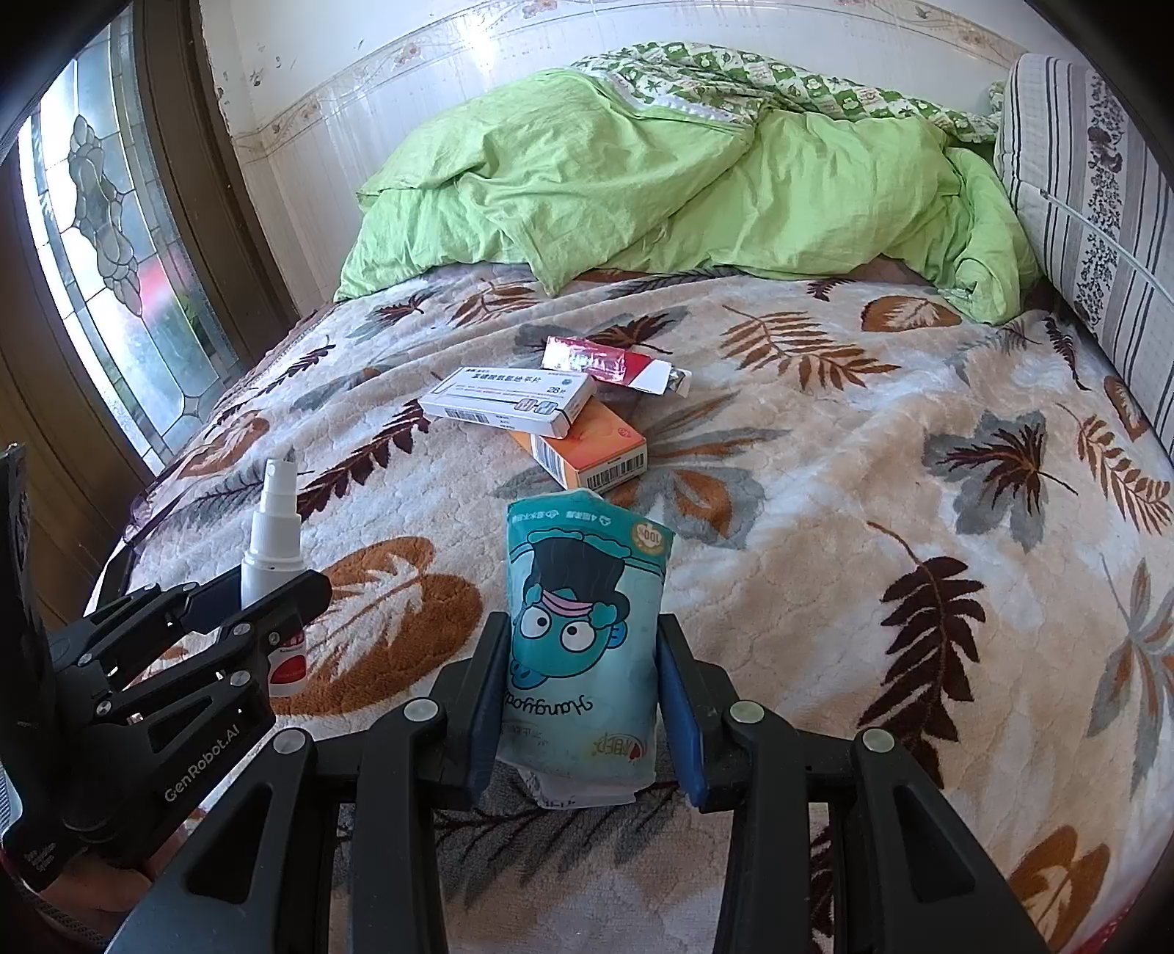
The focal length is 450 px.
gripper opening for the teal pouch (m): 0.035
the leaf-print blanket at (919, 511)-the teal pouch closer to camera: teal pouch
